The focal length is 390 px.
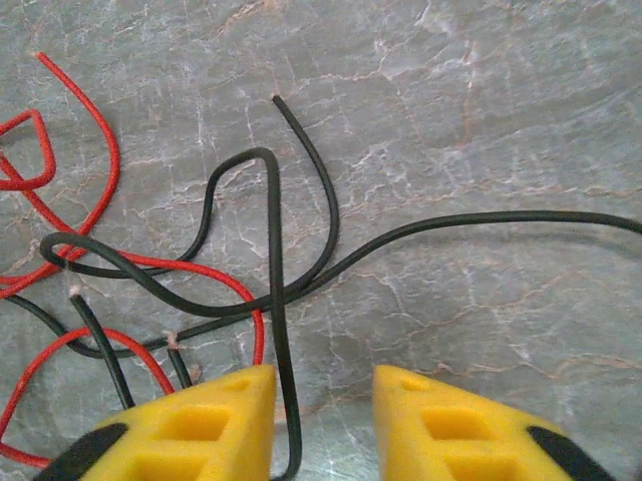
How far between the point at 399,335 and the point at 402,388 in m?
0.055

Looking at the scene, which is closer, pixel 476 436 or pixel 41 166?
pixel 476 436

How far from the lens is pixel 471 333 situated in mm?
128

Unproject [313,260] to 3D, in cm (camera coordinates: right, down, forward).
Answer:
(-0.4, 0.8, 14.3)

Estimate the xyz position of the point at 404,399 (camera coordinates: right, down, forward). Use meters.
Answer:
(0.015, 0.030, 0.073)

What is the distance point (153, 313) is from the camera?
152mm

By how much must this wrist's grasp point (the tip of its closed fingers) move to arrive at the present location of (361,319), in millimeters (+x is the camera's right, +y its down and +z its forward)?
(12, -7, 42)

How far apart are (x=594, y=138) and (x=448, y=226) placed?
5.6 centimetres

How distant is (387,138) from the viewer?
144mm

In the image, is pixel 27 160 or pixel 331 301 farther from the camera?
pixel 27 160

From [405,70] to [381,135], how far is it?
0.089ft

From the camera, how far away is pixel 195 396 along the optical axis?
74 millimetres

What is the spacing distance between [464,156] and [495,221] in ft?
0.085

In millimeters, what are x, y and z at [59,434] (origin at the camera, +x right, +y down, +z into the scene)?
(-103, 77, 151)

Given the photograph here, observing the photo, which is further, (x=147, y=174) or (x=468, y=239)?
(x=147, y=174)

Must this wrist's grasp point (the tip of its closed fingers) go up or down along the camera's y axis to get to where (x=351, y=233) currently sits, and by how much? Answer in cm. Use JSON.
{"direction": "up", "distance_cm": 3.6}

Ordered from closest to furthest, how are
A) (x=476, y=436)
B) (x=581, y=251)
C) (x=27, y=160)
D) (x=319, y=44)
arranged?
(x=476, y=436), (x=581, y=251), (x=319, y=44), (x=27, y=160)

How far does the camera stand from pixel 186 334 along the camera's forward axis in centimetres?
14.6

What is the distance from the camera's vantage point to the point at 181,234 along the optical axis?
155 mm

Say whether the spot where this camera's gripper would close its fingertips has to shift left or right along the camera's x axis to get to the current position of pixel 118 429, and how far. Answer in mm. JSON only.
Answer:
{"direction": "left", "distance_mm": 34}

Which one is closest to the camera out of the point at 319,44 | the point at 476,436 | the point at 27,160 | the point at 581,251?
the point at 476,436

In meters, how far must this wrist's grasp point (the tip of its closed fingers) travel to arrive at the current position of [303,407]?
0.048

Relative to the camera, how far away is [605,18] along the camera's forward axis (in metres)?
0.136

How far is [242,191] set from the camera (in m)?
0.153

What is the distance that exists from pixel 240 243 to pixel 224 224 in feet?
0.033

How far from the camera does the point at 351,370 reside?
0.438 ft

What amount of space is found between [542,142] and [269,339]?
0.117m
